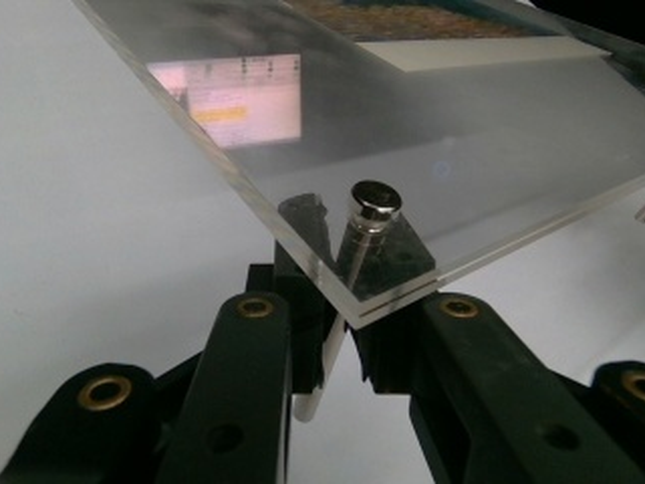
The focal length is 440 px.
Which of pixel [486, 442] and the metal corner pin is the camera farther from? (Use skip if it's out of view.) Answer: metal corner pin
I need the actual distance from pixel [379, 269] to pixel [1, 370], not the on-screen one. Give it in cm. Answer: 11.2
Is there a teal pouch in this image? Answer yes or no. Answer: No
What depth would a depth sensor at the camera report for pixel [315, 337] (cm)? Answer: 7.9
